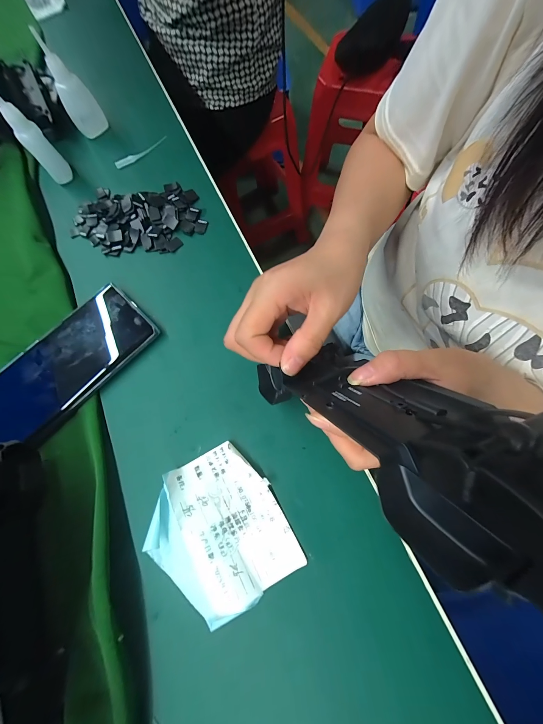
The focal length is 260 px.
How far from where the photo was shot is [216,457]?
0.668 feet

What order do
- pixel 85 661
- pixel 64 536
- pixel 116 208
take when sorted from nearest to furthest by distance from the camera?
pixel 85 661 → pixel 64 536 → pixel 116 208

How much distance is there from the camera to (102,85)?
0.400 metres

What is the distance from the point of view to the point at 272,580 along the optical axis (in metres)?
0.179

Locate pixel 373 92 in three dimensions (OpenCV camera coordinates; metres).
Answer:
(0.283, -0.743, 0.722)

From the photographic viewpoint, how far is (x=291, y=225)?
1029 millimetres

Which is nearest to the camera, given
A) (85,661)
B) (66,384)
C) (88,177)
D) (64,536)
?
(85,661)

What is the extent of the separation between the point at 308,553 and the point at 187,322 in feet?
0.685

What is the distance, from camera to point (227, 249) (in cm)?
25.8

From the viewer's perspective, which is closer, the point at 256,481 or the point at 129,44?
the point at 256,481

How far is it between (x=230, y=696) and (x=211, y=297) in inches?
11.42

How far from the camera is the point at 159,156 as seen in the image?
302 millimetres

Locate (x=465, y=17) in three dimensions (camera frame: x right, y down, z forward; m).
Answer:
(0.113, -0.200, 0.152)

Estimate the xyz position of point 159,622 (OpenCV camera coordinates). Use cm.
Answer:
(-7.5, 17.5, 17.6)

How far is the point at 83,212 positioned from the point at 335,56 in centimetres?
90.5

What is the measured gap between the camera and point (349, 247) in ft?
0.571

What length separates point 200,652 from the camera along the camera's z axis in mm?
174

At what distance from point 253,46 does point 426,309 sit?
66.8 cm

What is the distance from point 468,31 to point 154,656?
0.425 m

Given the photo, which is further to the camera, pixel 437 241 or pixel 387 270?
pixel 387 270

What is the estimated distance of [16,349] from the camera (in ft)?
0.775

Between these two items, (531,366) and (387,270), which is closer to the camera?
(531,366)

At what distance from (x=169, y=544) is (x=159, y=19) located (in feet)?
2.840
